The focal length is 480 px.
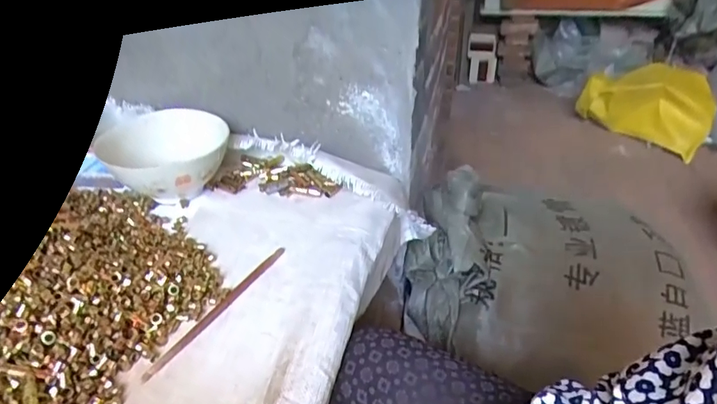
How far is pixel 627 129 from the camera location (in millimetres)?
2587

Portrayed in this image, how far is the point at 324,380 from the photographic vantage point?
0.386 m

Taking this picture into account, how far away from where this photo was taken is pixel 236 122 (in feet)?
2.160

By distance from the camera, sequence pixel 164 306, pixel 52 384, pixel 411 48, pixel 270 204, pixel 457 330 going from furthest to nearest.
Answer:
pixel 457 330, pixel 270 204, pixel 411 48, pixel 164 306, pixel 52 384

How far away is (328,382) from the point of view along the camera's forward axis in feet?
1.271

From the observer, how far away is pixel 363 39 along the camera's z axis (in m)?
0.531

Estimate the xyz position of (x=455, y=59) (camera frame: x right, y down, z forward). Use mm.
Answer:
(379, -557, 1897)

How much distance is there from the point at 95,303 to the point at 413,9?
0.399 metres

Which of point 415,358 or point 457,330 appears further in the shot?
point 457,330

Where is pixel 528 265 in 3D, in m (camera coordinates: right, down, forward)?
(0.278, 0.103, 0.792)

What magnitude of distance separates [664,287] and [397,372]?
23.11 inches

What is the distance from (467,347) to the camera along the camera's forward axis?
70.6cm

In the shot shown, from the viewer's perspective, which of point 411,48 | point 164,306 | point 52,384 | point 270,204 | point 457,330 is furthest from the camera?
point 457,330

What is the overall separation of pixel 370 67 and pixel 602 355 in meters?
0.528

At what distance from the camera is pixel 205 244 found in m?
0.534

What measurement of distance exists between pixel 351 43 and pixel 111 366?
39.3cm

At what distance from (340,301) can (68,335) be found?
0.230 metres

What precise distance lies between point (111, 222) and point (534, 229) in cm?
66.0

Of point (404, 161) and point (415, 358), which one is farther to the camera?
point (404, 161)

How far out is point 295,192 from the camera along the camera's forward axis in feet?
1.969

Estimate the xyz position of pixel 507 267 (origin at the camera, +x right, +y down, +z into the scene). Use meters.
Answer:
(0.240, 0.105, 0.782)

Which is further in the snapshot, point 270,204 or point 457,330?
point 457,330

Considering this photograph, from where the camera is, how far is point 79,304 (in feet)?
1.369
